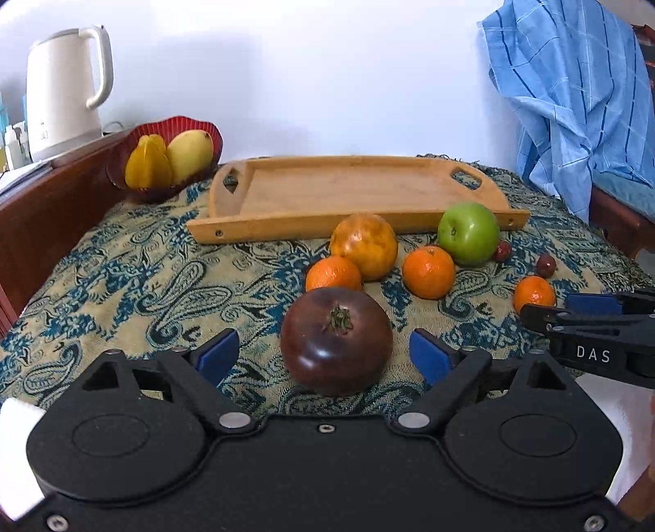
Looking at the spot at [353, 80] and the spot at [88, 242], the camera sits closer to the spot at [88, 242].
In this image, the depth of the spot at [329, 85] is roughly 24 inches.
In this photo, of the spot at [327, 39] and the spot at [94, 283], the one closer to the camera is the spot at [94, 283].
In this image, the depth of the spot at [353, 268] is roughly 8 inches.
